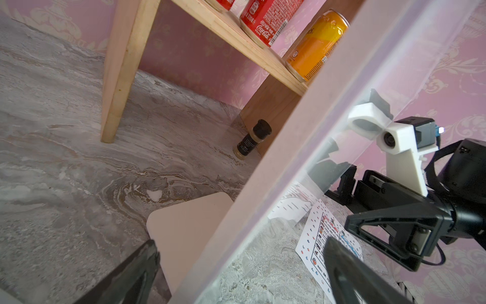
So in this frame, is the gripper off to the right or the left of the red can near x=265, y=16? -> left
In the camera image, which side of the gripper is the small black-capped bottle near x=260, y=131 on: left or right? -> right
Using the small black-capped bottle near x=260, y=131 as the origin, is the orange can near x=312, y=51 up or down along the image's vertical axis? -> up
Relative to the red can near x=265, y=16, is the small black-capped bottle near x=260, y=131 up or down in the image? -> down
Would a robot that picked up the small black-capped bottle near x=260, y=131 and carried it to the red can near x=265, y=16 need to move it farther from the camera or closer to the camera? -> closer
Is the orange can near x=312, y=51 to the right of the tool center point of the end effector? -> Yes.
